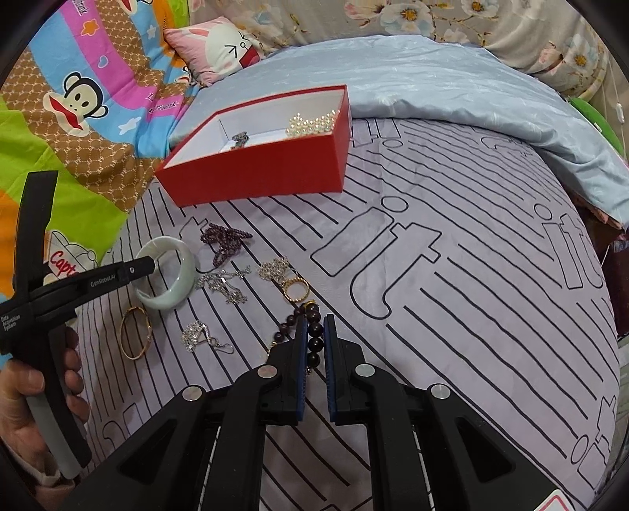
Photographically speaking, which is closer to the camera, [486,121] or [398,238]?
[398,238]

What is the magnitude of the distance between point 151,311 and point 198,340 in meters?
0.08

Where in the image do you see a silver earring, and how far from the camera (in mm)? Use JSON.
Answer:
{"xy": [196, 333], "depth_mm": 183}

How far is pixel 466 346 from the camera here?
13.5cm

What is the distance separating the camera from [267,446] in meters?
0.13

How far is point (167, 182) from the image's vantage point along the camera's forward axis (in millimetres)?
251

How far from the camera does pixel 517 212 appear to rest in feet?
0.58

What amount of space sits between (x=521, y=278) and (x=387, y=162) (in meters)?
0.19

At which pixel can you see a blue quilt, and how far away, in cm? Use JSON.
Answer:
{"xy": [432, 78], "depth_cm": 34.6}

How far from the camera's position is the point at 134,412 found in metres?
0.15

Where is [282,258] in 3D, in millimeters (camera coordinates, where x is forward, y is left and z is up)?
(204, 28, 5)

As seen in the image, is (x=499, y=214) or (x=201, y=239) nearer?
(x=499, y=214)

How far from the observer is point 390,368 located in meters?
0.14

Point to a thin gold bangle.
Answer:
(136, 332)

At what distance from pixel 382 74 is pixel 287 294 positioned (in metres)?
0.48

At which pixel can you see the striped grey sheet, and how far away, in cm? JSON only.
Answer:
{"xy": [451, 276], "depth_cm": 16.4}

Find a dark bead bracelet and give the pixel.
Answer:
(314,342)

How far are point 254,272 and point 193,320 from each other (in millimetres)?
71

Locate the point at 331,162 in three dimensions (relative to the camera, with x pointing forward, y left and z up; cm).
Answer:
(20.7, -1.4, 9.2)

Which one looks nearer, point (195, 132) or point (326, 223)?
point (326, 223)

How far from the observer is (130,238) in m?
0.28

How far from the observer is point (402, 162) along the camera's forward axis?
0.25 metres
